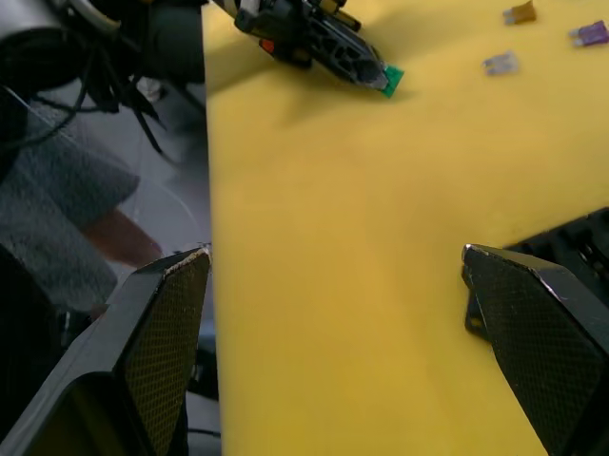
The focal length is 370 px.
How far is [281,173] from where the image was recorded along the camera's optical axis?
0.237 meters

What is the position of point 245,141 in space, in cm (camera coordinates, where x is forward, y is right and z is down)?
(26.3, -4.2, -5.8)

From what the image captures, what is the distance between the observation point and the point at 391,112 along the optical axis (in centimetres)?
24.1

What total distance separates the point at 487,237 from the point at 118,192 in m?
0.629

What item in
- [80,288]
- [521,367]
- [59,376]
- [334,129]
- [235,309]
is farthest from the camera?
[80,288]

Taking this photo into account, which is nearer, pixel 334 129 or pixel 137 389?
pixel 137 389

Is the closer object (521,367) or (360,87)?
(521,367)

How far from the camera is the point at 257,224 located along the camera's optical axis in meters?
0.220

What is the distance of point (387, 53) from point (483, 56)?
0.066 m

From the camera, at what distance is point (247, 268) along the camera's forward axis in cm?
20.5

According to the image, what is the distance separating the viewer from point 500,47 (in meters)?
0.252

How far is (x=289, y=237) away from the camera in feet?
0.685

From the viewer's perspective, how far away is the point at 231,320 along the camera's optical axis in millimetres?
190

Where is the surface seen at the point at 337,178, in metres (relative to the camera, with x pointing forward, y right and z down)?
(0.223, 0.019, -0.027)

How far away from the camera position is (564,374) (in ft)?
0.212

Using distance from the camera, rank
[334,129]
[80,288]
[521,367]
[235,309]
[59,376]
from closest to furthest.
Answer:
[59,376]
[521,367]
[235,309]
[334,129]
[80,288]

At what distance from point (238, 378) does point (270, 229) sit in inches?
3.22

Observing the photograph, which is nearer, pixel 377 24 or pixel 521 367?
pixel 521 367

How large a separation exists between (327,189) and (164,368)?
16.2cm

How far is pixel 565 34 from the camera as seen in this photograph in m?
0.243

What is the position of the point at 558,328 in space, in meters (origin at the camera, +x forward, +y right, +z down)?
(0.066, 0.045, 0.019)

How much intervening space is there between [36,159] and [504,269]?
0.639 m

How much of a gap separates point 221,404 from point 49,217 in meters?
0.526
